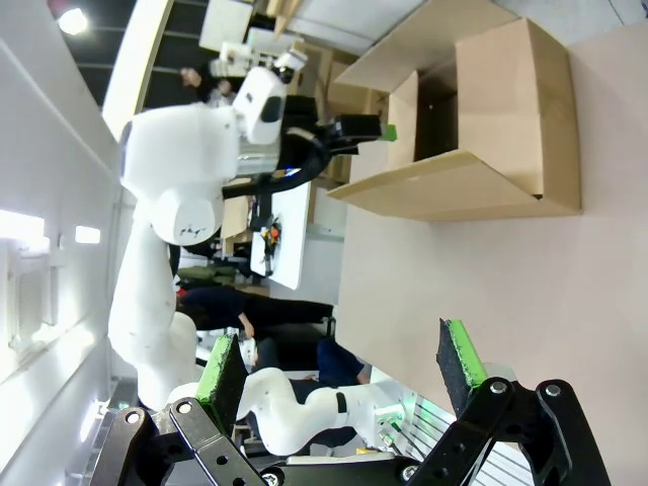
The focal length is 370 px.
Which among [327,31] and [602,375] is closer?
[602,375]

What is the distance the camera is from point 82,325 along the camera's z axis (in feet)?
11.160

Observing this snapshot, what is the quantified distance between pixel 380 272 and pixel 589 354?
1.817ft

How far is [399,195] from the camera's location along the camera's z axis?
0.524 meters

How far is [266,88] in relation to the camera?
361mm

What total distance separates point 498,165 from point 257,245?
2.091m

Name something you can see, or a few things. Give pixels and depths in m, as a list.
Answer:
- box (496,112): 0.402 m

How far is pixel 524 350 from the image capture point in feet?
1.521

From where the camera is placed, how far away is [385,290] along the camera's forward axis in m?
0.846

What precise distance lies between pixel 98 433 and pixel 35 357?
1.700 m

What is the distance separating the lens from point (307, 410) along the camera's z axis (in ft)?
2.662

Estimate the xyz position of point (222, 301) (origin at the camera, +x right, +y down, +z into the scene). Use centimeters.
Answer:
(-79.2, 37.4, 275.6)

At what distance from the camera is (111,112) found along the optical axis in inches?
151.30

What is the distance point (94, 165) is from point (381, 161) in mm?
4259

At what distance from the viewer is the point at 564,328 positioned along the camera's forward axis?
1.333 feet

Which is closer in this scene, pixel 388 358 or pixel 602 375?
pixel 602 375

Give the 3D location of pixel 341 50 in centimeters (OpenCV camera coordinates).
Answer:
(14.3, -172.1, 281.1)
